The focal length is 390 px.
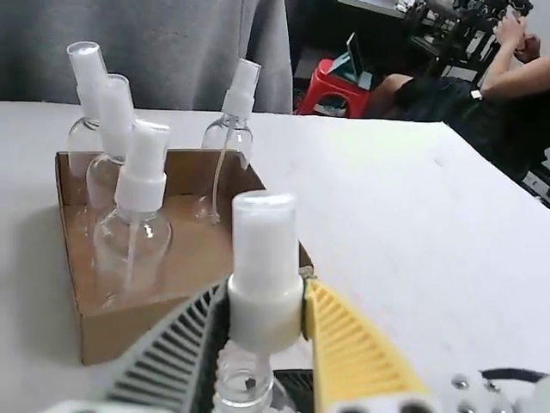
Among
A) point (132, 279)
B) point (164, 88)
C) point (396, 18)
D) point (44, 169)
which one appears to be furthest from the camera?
point (396, 18)

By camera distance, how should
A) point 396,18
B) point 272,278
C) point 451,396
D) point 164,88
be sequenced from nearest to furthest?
point 272,278, point 451,396, point 164,88, point 396,18

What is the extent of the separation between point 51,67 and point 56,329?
1.001 feet

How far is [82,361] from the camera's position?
24.1cm

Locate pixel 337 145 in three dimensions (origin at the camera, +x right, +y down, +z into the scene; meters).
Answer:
(0.089, -0.089, 0.569)

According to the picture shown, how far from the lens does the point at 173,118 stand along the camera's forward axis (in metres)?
0.498

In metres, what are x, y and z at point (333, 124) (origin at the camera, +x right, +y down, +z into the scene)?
(0.093, -0.133, 0.625)

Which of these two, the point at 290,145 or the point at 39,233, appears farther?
the point at 290,145

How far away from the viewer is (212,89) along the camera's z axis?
1.844 feet

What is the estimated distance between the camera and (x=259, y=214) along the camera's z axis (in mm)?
106

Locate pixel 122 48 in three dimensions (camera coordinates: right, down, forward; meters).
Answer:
(-0.176, -0.180, 0.443)

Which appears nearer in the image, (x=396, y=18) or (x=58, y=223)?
(x=58, y=223)

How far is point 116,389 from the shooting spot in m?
0.078

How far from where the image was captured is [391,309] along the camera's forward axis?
349mm

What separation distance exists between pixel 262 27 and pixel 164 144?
0.425m

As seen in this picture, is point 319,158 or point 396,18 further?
point 396,18

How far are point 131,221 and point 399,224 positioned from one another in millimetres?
334

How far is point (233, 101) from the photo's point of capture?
30.1 centimetres

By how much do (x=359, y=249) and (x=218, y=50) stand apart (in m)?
0.332

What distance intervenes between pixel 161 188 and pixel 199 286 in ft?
0.420

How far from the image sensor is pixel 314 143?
0.553 meters

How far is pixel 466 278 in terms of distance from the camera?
41.4cm

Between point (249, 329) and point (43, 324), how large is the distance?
20.4 cm
